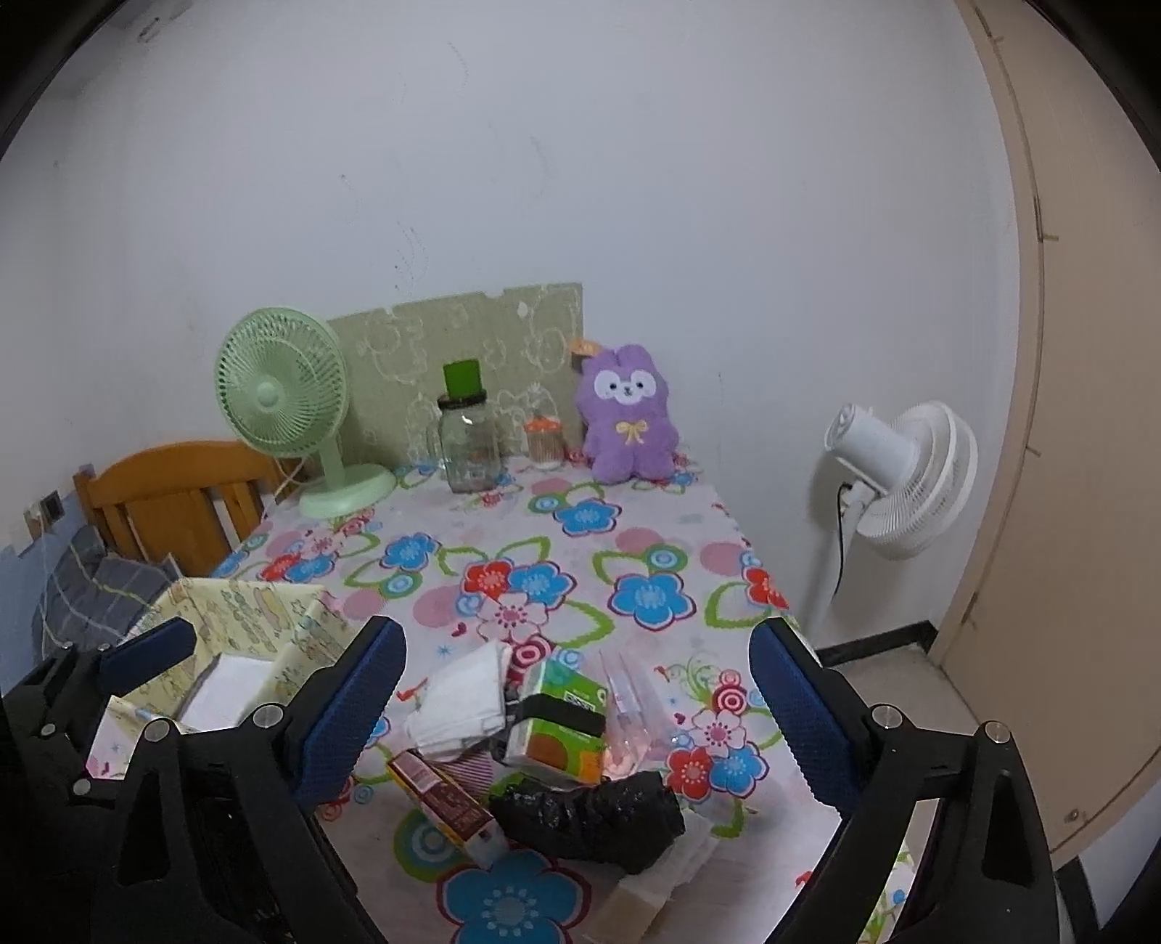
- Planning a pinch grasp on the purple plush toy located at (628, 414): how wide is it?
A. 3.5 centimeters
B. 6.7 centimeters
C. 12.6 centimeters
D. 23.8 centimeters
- C
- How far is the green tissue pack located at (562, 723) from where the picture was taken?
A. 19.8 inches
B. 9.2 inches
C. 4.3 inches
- B
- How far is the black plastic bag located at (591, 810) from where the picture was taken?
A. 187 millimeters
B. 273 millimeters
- A
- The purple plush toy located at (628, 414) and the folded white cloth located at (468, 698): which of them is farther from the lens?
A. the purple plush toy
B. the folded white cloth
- A
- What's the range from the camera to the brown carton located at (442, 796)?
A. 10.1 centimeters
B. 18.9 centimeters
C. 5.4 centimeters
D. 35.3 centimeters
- B
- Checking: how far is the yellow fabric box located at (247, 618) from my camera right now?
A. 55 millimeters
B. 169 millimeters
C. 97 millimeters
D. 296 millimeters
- D
